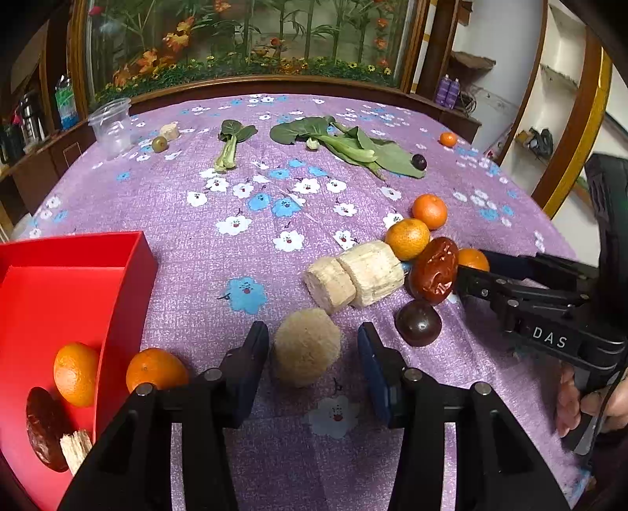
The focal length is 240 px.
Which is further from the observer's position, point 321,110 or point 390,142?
point 321,110

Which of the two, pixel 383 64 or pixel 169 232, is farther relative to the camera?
pixel 383 64

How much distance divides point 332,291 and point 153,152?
32.1 centimetres

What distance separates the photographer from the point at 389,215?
202 mm

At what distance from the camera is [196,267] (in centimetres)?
14.9

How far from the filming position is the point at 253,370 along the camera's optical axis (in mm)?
85

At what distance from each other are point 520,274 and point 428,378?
14.7 centimetres

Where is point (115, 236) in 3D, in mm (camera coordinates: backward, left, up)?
(-115, 127, 18)

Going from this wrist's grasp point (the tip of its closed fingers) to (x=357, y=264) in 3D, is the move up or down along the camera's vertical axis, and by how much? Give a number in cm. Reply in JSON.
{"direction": "up", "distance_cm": 3.5}

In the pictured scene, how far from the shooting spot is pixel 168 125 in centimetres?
27.7

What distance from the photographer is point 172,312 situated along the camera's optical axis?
0.415 feet

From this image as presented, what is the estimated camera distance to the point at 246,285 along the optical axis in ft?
0.476

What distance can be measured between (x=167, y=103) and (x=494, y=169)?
1282 mm

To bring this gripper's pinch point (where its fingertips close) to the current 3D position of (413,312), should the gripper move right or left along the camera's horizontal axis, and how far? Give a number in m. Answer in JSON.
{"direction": "right", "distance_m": 0.056}

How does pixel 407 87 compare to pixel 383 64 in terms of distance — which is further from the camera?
pixel 407 87

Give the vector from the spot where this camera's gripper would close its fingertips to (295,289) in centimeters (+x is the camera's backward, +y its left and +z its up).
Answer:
(-1.7, 1.1, 2.0)

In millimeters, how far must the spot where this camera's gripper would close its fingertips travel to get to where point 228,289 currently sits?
57

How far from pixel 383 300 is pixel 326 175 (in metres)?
0.147

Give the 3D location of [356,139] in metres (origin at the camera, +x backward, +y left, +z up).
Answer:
(-0.289, -0.057, 0.167)

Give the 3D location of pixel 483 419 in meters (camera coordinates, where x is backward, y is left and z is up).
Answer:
(-0.048, -0.052, -0.047)

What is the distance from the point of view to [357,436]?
0.095 metres

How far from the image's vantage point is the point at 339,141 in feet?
0.904

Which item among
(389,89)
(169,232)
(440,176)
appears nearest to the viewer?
(169,232)

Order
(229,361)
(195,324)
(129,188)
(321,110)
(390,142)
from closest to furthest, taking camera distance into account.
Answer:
(229,361)
(195,324)
(129,188)
(390,142)
(321,110)

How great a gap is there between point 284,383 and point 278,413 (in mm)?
16

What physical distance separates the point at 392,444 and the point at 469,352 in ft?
0.262

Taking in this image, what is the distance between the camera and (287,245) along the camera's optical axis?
169 mm
